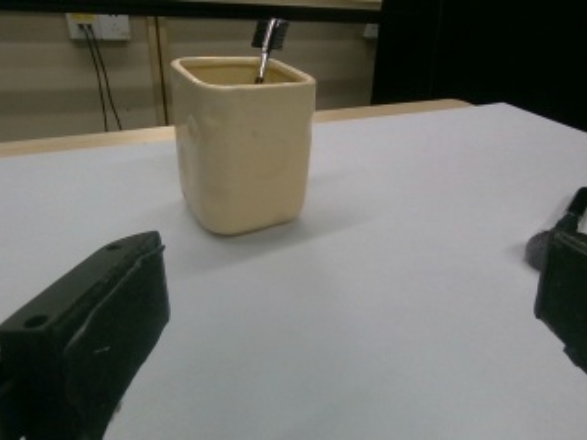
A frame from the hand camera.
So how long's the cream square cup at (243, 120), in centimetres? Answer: 13.3
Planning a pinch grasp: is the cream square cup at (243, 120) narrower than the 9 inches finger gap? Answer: yep
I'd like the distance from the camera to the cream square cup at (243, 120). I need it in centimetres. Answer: 24.1
